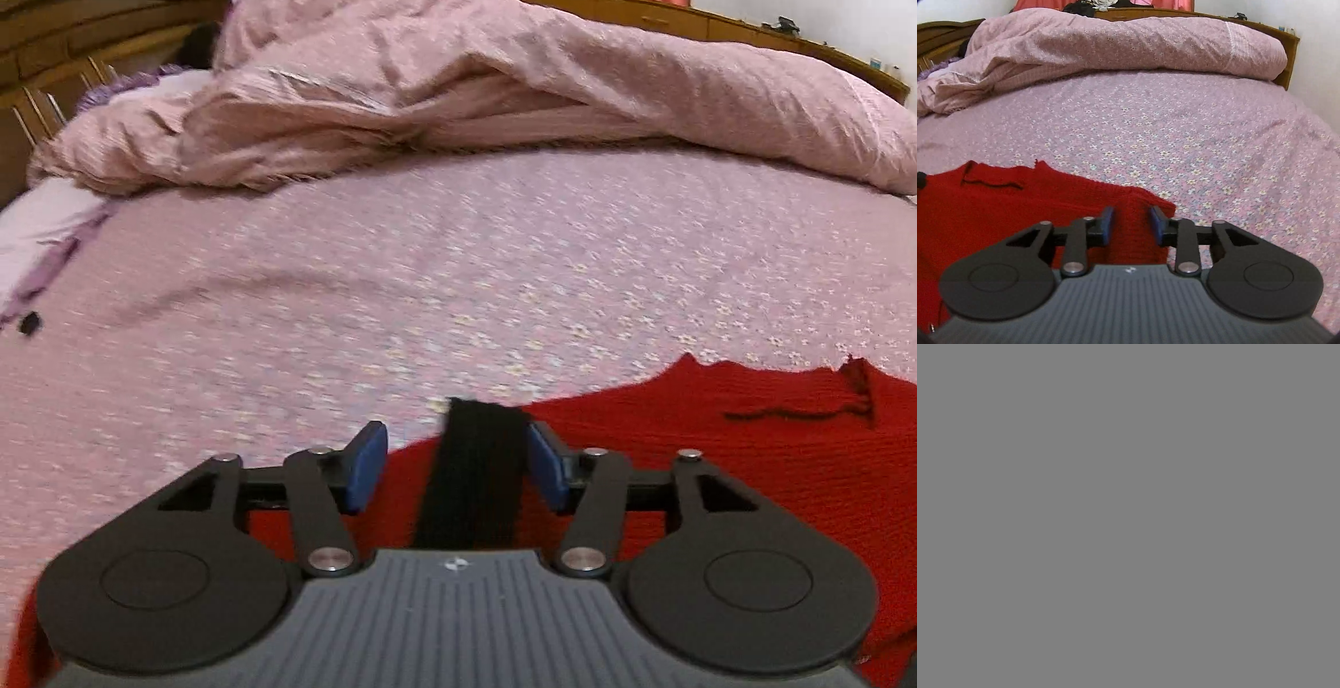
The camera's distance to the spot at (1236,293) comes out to 4.0 centimeters.
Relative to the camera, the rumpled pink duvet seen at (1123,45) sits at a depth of 46.9 centimeters.
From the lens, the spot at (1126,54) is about 48.9 centimeters away.
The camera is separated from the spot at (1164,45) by 47.4 centimeters.
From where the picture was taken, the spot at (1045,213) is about 15.4 centimeters away.
